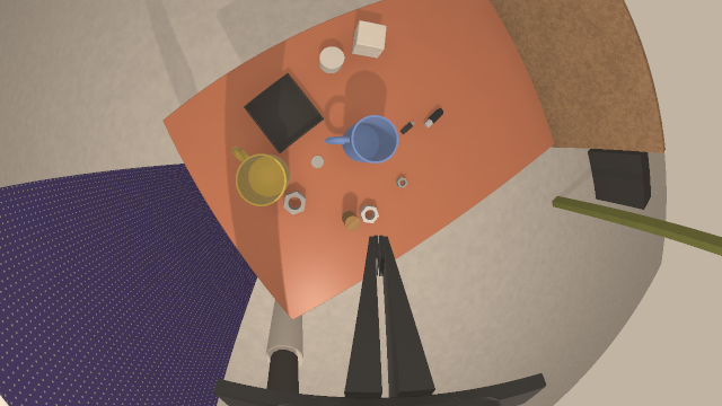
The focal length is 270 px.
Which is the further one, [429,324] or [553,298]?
[553,298]

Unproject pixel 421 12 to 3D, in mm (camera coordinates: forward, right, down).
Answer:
(484, 135, -425)

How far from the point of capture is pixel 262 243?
0.50 metres

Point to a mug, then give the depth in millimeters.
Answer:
(369, 140), 509 millimeters

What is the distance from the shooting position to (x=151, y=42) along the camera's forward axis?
0.94 m

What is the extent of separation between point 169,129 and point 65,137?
152.4 cm

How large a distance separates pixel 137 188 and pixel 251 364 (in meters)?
1.34

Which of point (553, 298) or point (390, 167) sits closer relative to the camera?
point (390, 167)

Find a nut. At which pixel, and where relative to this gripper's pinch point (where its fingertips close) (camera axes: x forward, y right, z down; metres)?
(295, 209), offset (0.346, -0.133, -0.011)

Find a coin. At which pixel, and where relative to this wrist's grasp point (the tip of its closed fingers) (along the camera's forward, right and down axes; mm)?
(317, 161), offset (351, -91, -101)

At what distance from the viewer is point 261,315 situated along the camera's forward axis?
1.32 m

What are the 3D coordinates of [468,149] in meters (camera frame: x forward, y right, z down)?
(0.559, 0.241, -0.120)

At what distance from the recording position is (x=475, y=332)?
5.407ft

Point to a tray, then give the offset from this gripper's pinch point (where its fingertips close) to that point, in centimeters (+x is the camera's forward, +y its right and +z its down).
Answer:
[283, 113], offset (32.2, -15.4, -19.1)

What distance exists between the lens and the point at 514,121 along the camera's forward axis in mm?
574

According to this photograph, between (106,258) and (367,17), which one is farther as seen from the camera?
(367,17)

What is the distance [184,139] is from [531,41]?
0.82 meters

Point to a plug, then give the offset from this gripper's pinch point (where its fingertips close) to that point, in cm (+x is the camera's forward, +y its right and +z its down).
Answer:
(407, 128), offset (37.1, 8.5, -17.4)

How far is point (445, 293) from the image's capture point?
152.1 centimetres

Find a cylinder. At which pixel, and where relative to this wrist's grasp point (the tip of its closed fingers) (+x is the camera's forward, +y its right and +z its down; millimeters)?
(351, 221), offset (337, -27, 11)

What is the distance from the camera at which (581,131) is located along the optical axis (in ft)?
1.63

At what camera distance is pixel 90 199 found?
33.6 centimetres

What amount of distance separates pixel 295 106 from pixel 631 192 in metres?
2.38
